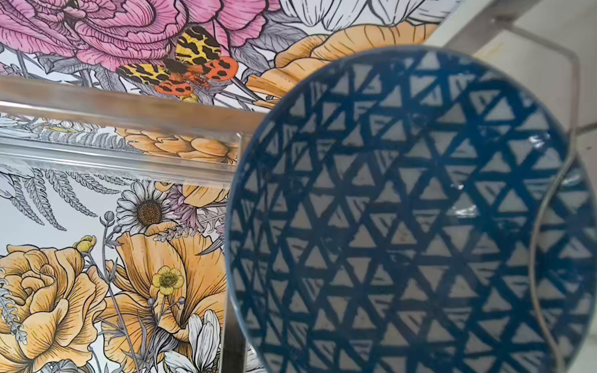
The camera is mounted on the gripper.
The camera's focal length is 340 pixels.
### Work out how far the spot at pixel [439, 96] is from the camera's viewpoint. Roughly is fine.
13 centimeters.

### What distance is there between the spot at pixel [436, 102] and the spot at pixel [203, 324]? Roughly is fine.
69 centimeters.

### Work out how far the spot at pixel [52, 174] is from the camera's viewpoint. Roughly is fine.
67 centimeters.

### Distance of the spot at pixel [402, 216] from the lens? Roughly is fine.
15 centimeters.

### Let me know the depth of the spot at pixel [203, 324]. Roughly is fine.
69 centimeters.

### distance the spot at pixel [492, 229] and the spot at pixel [439, 96]
Roughly is fine.
5 centimeters.

